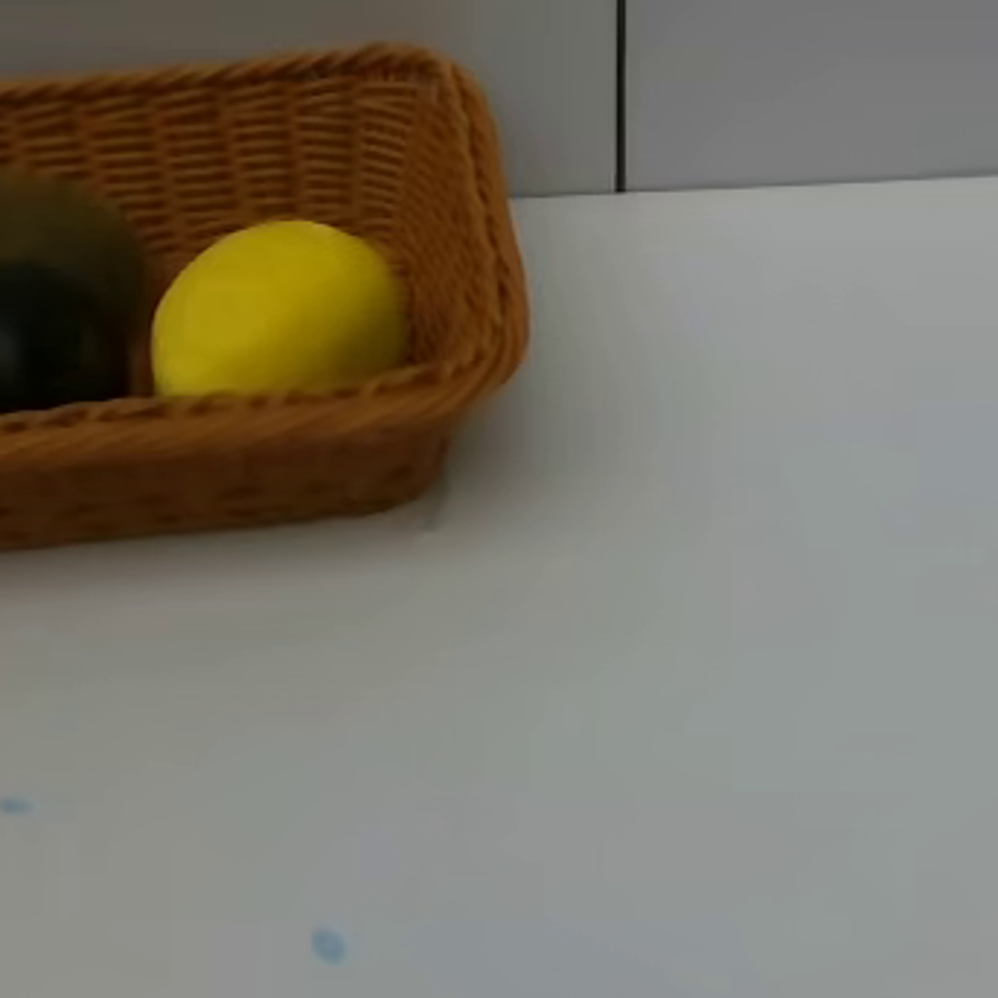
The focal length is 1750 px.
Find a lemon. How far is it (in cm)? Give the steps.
Pixel: (289, 306)
Edges: (159, 311), (403, 302)
Size in pixels = √((403 - 159)² + (311 - 302)²) = 244 px
Actual size ≈ 7.4 cm
Distance from the camera = focal length · actual size / size in pixels = 1750 · 7.4 / 244 = 53.1 cm
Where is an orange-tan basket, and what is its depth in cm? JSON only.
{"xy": [365, 141], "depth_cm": 62.5}
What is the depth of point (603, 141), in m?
0.658
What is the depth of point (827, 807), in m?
0.474
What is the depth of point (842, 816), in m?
0.471
